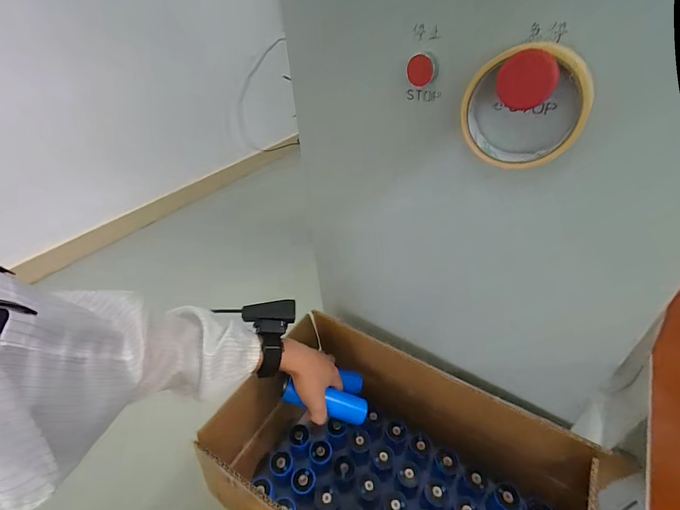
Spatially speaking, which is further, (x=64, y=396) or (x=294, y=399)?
(x=294, y=399)

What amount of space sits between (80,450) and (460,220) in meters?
0.549

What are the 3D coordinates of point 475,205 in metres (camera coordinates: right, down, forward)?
(0.221, -0.081, 0.544)

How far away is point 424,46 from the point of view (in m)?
0.304

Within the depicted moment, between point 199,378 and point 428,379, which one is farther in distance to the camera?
point 428,379

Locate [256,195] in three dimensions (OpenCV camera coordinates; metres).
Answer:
(-0.114, -0.081, 0.455)

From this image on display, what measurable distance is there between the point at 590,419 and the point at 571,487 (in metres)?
0.119

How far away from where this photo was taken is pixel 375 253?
0.606 m

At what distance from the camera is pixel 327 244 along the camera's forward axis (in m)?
0.567

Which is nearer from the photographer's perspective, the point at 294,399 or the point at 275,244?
the point at 294,399

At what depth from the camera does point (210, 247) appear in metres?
0.564

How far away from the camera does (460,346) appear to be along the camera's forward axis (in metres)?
0.770

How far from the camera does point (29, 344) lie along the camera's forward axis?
198 mm

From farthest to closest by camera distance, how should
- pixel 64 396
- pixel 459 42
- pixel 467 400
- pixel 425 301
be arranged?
1. pixel 425 301
2. pixel 467 400
3. pixel 459 42
4. pixel 64 396

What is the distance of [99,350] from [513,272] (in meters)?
0.664

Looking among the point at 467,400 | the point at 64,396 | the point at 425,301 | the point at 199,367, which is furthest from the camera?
the point at 425,301

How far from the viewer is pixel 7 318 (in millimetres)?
183

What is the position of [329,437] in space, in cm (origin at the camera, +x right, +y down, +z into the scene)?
(-1.9, 33.6, 61.8)

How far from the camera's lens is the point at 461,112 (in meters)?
0.277

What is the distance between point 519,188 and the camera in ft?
1.726

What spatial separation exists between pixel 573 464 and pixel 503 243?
1.136 feet

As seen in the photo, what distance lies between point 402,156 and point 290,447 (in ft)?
1.712

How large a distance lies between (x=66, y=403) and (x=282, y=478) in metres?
0.446
